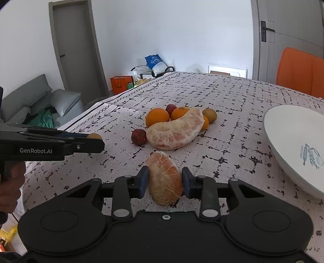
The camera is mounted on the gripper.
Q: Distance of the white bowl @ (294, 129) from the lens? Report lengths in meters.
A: 0.188
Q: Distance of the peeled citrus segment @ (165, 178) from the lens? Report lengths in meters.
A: 0.120
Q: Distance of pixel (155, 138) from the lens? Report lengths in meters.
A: 0.203
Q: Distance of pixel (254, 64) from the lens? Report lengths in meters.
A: 1.298
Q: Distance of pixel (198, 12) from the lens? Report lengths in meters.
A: 1.282
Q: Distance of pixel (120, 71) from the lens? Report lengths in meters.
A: 2.420
